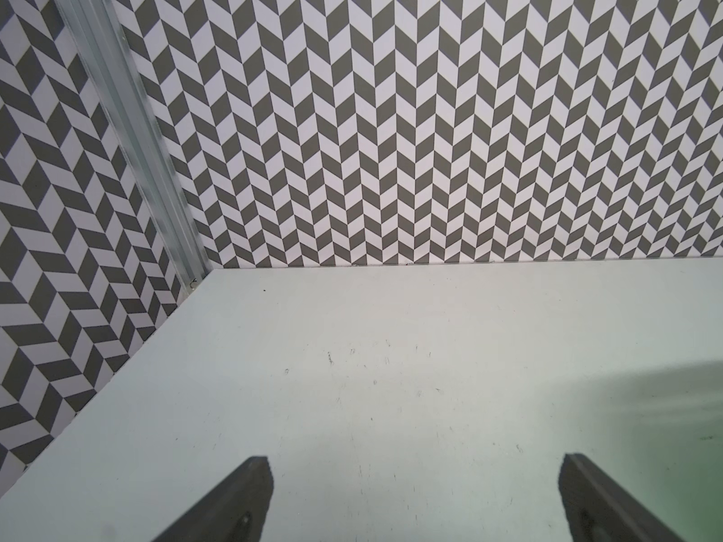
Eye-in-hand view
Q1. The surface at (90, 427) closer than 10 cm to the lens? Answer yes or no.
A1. no

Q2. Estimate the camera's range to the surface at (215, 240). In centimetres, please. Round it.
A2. 48 cm

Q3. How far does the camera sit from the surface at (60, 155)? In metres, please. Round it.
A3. 0.32 m

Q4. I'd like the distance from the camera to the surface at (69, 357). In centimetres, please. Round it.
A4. 32 cm

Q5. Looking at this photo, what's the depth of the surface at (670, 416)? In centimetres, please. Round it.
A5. 21 cm

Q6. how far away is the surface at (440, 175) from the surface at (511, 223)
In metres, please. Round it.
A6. 0.13 m

